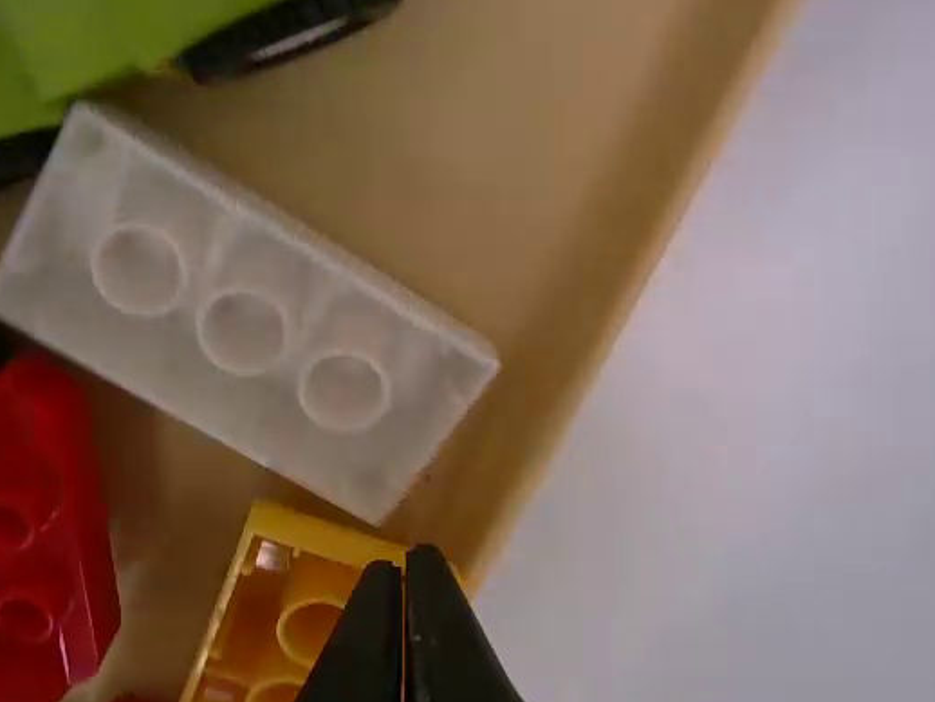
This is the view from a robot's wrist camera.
**Before grasping the orange block at pixel (257, 628), does the gripper need to go left? Answer in JSON.**
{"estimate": true}

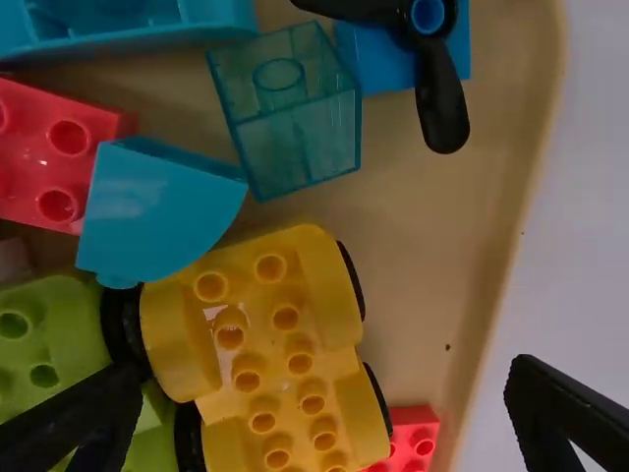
**Before grasping the black propeller at pixel (441, 99), does the gripper need to go left? Answer in JSON.**
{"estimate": false}

